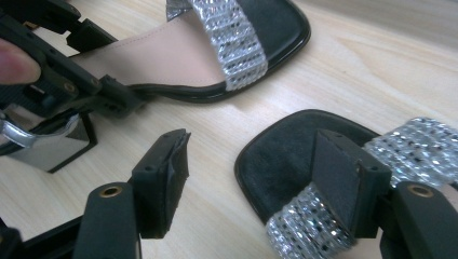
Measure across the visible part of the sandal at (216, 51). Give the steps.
True size ≈ 15.4 cm
Edge pixels: (91, 51), (296, 51)
Size in the image = 296 − 91 = 205 px
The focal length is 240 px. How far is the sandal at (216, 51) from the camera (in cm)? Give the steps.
Distance from the camera = focal length × true size / size in the image = 240 × 15.4 / 205 = 18.0 cm
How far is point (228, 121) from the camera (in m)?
0.170
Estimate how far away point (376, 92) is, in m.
0.154
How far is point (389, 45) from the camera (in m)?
0.162
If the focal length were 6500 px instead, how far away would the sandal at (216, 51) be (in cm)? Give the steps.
Distance from the camera = focal length × true size / size in the image = 6500 × 15.4 / 205 = 488.3 cm
